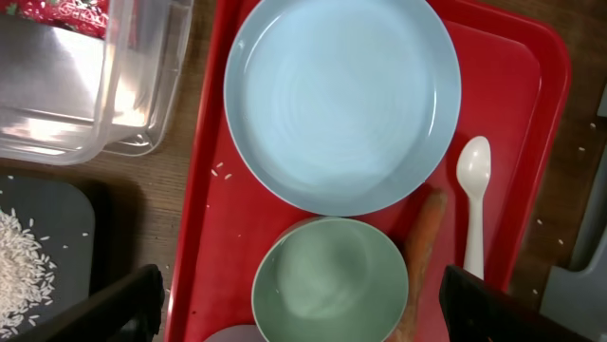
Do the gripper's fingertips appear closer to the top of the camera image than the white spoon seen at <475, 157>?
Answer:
no
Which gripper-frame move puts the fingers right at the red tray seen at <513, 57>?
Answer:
18.6cm to the right; 4.4cm up; 21.7cm forward
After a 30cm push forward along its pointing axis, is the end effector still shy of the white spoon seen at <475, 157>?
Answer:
no
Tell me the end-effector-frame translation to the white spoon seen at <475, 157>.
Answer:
15.2cm to the right; 3.5cm down; 17.8cm forward
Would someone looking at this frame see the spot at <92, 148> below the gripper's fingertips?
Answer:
no
